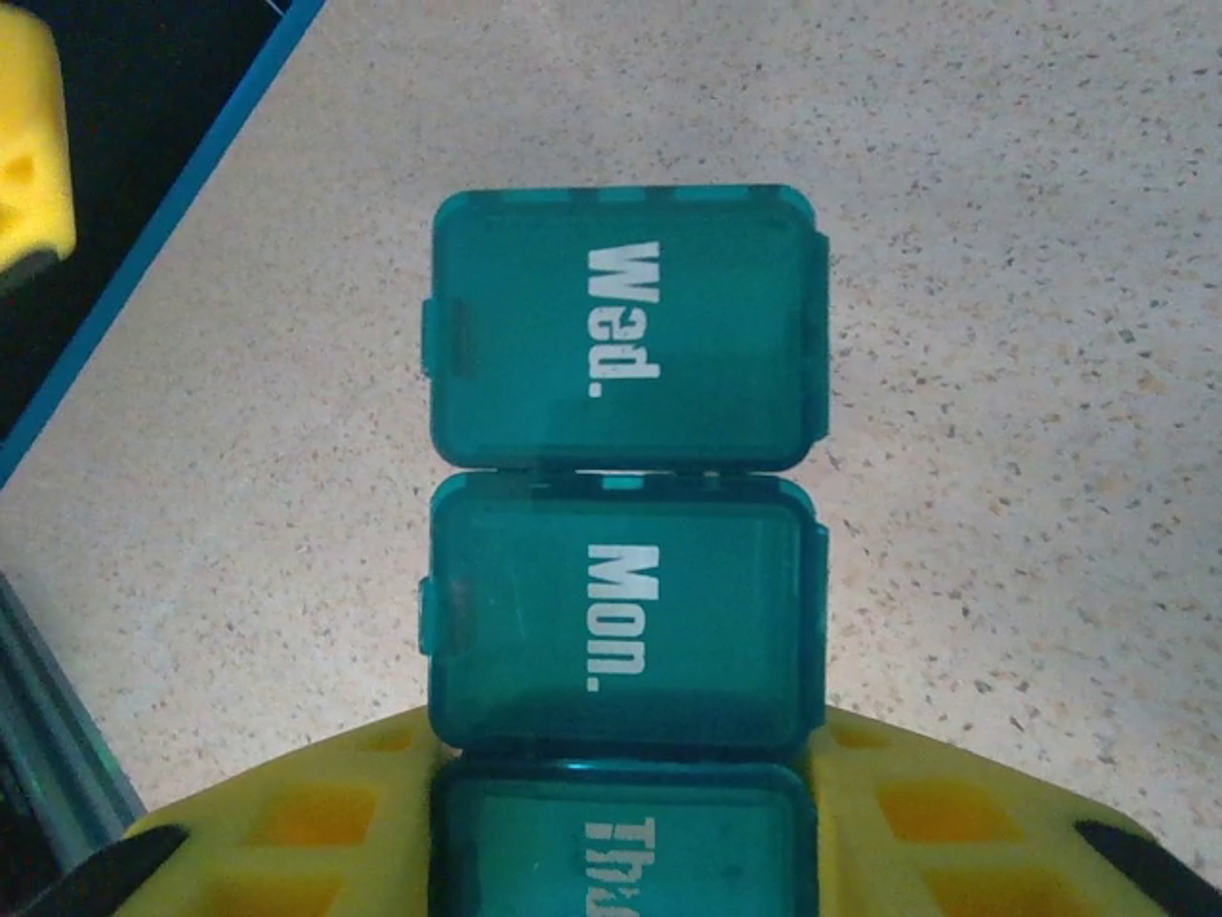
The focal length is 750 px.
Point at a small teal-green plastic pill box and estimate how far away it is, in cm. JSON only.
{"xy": [631, 329], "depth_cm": 7.3}
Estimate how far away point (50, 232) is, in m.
0.12
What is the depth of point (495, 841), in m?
0.07
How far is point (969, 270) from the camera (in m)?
0.25
